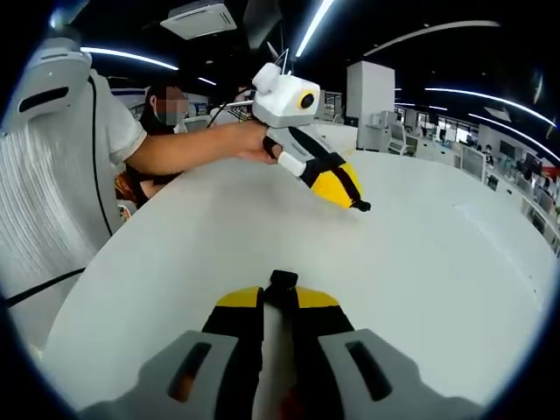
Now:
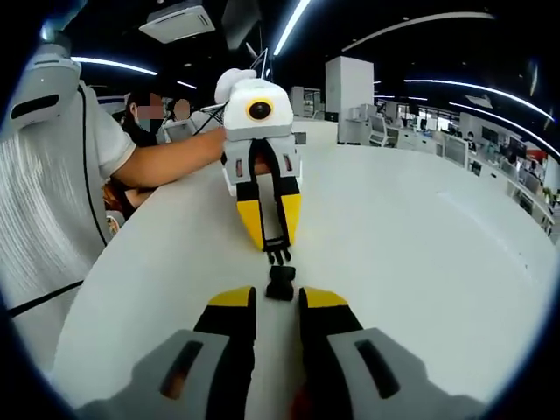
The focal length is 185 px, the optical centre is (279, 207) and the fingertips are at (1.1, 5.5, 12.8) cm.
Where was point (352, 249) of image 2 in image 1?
[364, 257]
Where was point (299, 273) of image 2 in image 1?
[305, 279]
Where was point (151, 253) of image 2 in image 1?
[161, 245]
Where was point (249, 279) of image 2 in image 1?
[258, 280]
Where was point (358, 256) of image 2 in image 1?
[369, 265]
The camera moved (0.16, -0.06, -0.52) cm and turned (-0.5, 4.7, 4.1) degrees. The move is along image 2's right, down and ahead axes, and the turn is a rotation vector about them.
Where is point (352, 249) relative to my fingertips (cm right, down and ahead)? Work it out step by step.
In image 1: (364, 257)
Lens distortion: small
Corrected for the turn = (364, 257) rotated by (0.5, -4.7, -4.1) degrees = (349, 248)
Disparity in x = 349 - 352 = -3 px, too small to triangulate
Depth ~ 17.4 cm
Right of the camera ~ 7.3 cm
Down from the camera ~ 4.3 cm
Offset = (right, down, depth) - fingertips = (7.3, 4.3, 17.4) - (1.1, 5.5, 12.8) = (6.2, -1.2, 4.6) cm
Between the fingers? no
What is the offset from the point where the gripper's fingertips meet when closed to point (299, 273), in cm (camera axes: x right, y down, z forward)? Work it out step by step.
In image 1: (305, 279)
Lens distortion: small
Corrected for the turn = (305, 279) rotated by (0.5, -4.7, -4.1) degrees = (295, 275)
Disparity in x = 295 - 299 = -4 px, too small to triangulate
Depth ~ 15.2 cm
Right of the camera ~ 1.6 cm
Down from the camera ~ 5.8 cm
Offset = (right, down, depth) - fingertips = (1.6, 5.8, 15.2) - (1.1, 5.5, 12.8) = (0.5, 0.3, 2.4) cm
Between the fingers? no
